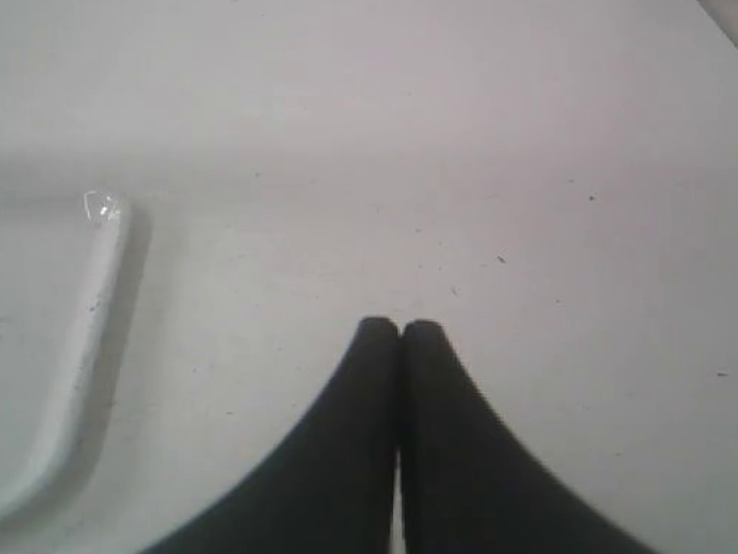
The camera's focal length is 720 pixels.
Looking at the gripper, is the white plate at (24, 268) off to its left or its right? From what I can see, left.
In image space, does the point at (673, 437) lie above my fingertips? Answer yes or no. No.
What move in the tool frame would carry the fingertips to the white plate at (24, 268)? The gripper should go 18.4 centimeters left, 9.5 centimeters down and 22.6 centimeters forward.
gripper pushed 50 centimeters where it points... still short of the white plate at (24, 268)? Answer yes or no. No.
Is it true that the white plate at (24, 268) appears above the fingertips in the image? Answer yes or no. Yes.
